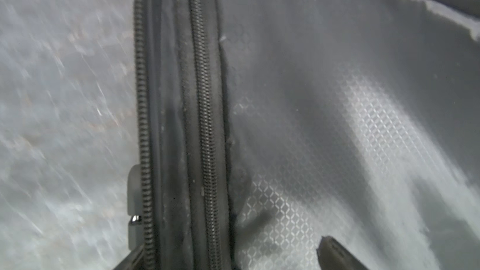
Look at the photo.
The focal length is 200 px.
### Along the gripper's pointing direction, how far is the fingertip plane from the zipper at 145,160?
1.6cm

### What's the image-vertical offset of the zipper at 145,160 from the gripper's line in the wrist camera?
4.1cm up

### The zipper at 145,160, relative to the gripper: left side or right side?
left

